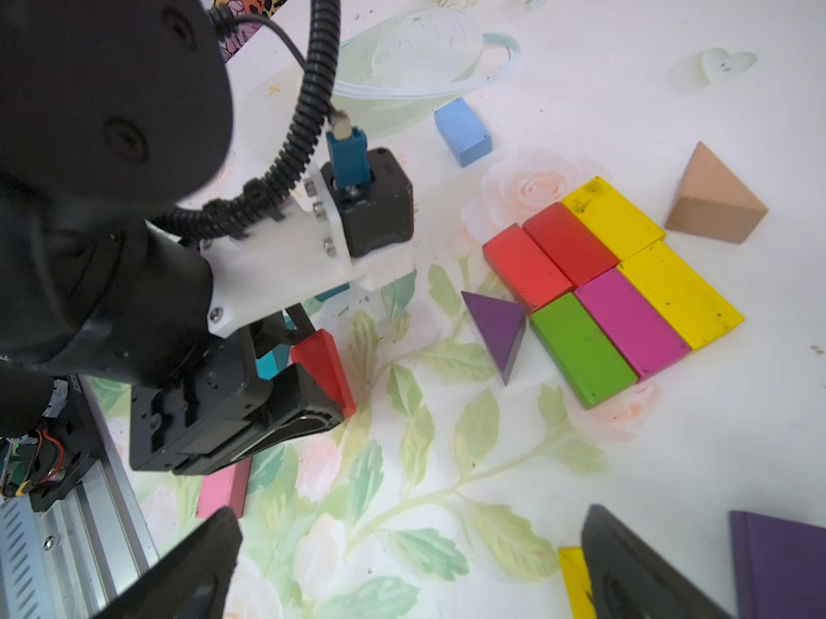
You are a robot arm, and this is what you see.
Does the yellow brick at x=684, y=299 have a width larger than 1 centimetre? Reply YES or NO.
YES

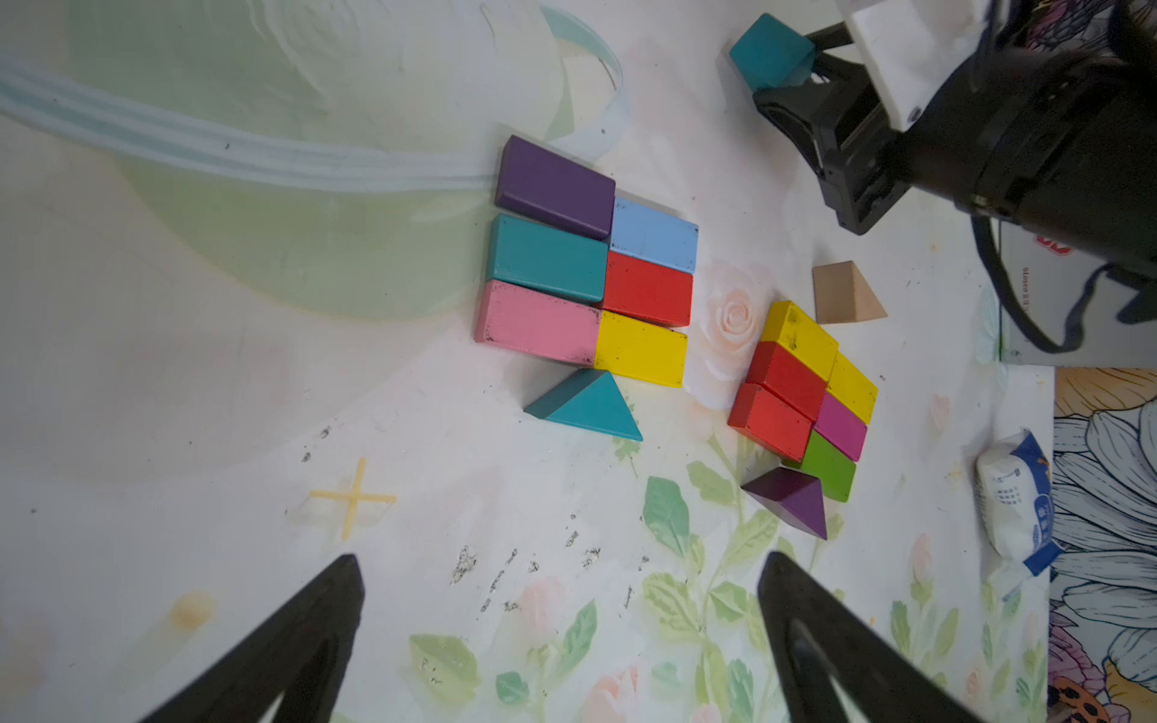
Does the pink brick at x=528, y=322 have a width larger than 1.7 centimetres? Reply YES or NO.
YES

